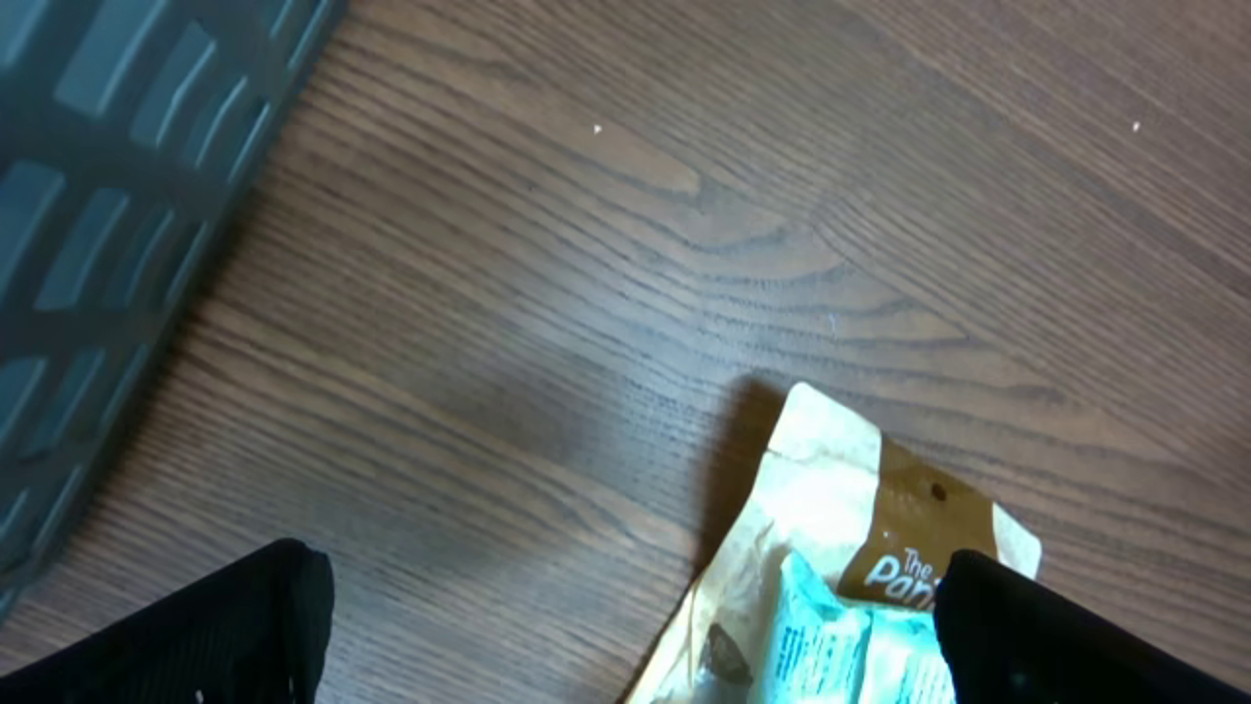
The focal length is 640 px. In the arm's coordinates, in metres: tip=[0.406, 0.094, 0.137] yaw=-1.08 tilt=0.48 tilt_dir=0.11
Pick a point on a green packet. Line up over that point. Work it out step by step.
Green packet: pixel (853, 654)
Spot straight below the gripper: (551, 439)
Gap right in the image ≈ 0.090 m
Gap up in the image ≈ -0.061 m
Image right, in the arm's axes = (cos(yaw), sin(yaw)) = (cos(-1.08), sin(-1.08)) = (0.471, -0.882)
Image up, in the arm's axes = (-sin(yaw), cos(yaw)) = (0.882, 0.471)
Move = gap right * image right + gap up * image up = 0.090 * (0.471, -0.882) + (-0.061) * (0.882, 0.471) = (-0.011, -0.108) m
New position = tip + move = (0.406, 0.094) + (-0.011, -0.108) = (0.395, -0.014) m
Length of the move = sqrt((-0.011)^2 + (-0.108)^2) = 0.109 m
Lined up before moving (within 0.02 m)? 0.109 >= 0.02, so no
